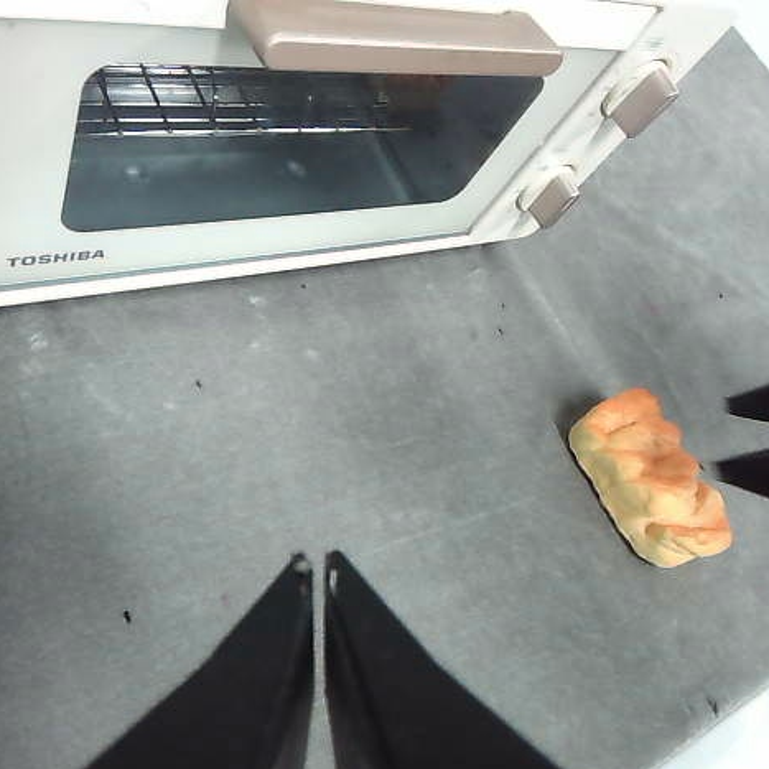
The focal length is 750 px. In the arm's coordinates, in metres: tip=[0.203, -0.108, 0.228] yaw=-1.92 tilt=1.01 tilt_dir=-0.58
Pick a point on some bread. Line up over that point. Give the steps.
Bread: pixel (651, 475)
Spot straight below the gripper: (137, 757)
Offset right in the image ≈ 0.267 m
Offset up in the image ≈ 0.156 m
Image right, in the arm's axes = (cos(yaw), sin(yaw)) = (cos(-1.92), sin(-1.92)) = (-0.342, -0.940)
Image up, in the arm's axes = (-sin(yaw), cos(yaw)) = (0.940, -0.342)
Move = offset right · image right + offset up · image up = 0.267 · (-0.342, -0.940) + 0.156 · (0.940, -0.342) = (0.055, -0.304) m
New position = tip + move = (0.203, -0.108) + (0.055, -0.304) = (0.258, -0.412) m
Distance to move = √(0.055² + (-0.304)²) = 0.309 m
Already lined up (within 0.02 m)? 0.309 ≥ 0.02, so no
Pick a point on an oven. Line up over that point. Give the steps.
Oven: pixel (275, 150)
Spot straight below the gripper: (137, 757)
Offset right in the image ≈ 0.032 m
Offset up in the image ≈ 0.333 m
Image right, in the arm's axes = (cos(yaw), sin(yaw)) = (cos(-1.92), sin(-1.92)) = (-0.342, -0.940)
Image up, in the arm's axes = (-sin(yaw), cos(yaw)) = (0.940, -0.342)
Move = offset right · image right + offset up · image up = 0.032 · (-0.342, -0.940) + 0.333 · (0.940, -0.342) = (0.302, -0.144) m
New position = tip + move = (0.203, -0.108) + (0.302, -0.144) = (0.505, -0.252) m
Distance to move = √(0.302² + (-0.144)²) = 0.335 m
Already lined up (within 0.02 m)? 0.335 ≥ 0.02, so no
